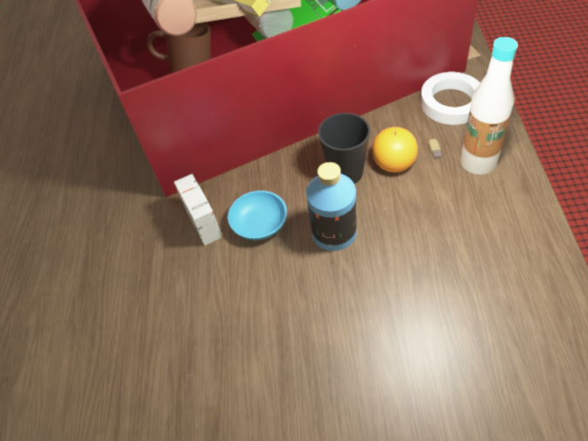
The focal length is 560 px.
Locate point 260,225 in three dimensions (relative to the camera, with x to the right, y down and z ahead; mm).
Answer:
(-52, 8, 888)

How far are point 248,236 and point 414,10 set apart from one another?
44.5 cm

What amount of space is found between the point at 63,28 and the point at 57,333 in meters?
0.751

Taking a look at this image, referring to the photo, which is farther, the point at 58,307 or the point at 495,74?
the point at 58,307

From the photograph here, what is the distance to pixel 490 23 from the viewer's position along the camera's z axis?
2383mm

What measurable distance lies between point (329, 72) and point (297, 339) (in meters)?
0.426

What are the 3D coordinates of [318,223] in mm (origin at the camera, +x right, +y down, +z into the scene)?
(34, 4, 805)

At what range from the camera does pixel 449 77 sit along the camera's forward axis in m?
1.015

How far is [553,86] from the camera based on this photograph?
83.49 inches

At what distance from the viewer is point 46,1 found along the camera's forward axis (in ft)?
4.385

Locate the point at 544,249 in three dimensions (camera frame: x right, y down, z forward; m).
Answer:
(0.369, 0.043, 0.811)

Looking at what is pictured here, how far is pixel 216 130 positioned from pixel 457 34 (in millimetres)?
454

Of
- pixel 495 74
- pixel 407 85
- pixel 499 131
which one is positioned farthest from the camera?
pixel 407 85

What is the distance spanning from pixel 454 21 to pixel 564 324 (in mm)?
529

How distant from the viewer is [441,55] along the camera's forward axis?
0.994 metres

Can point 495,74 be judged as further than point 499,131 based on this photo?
No

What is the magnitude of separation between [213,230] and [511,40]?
0.502 m

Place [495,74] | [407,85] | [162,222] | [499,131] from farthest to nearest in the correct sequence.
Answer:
1. [407,85]
2. [162,222]
3. [499,131]
4. [495,74]

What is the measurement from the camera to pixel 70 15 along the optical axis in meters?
1.293

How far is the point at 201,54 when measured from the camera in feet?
3.379

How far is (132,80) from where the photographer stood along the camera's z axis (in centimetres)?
113.2

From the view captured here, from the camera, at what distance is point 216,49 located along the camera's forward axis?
3.820 feet

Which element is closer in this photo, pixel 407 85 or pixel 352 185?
pixel 352 185
